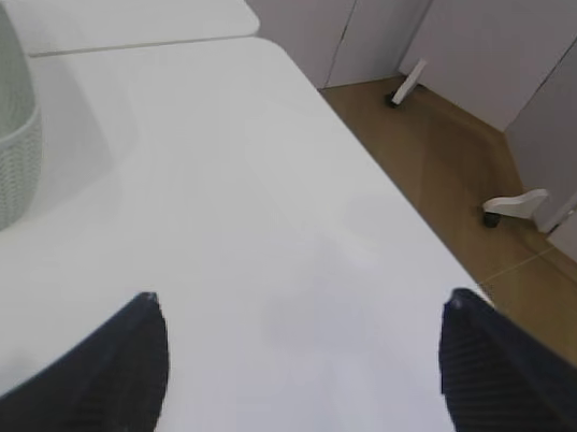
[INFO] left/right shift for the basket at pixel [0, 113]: left by 9 inches
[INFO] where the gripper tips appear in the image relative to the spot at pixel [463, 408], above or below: above
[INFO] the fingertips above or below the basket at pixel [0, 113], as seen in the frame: below
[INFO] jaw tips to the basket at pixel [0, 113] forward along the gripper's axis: 12 inches
